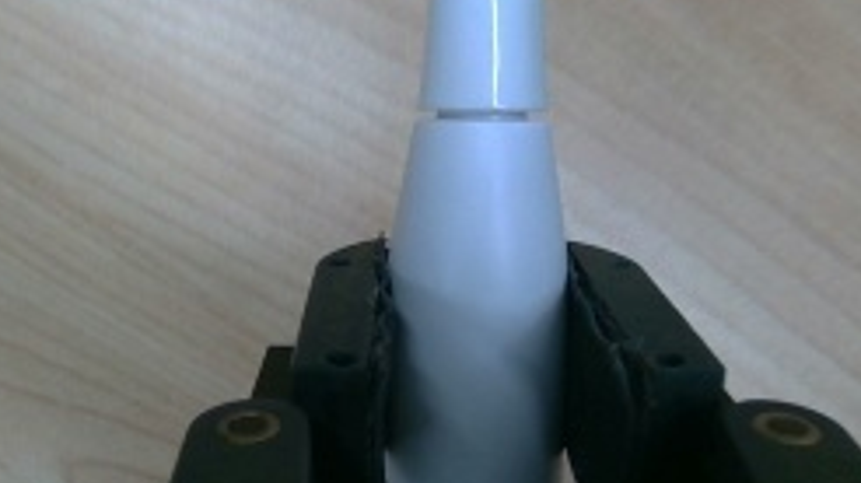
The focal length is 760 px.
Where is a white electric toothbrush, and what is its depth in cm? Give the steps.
Position in the image: (474, 239)
Edges: (393, 253), (565, 258)
Size in pixels = √((565 - 393)² + (258 - 253)²) = 172 px
Actual size ≈ 2.1 cm
Distance from the camera = focal length · actual size / size in pixels = 760 · 2.1 / 172 = 9.3 cm
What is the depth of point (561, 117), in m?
0.159
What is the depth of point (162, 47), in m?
0.155
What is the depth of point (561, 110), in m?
0.159
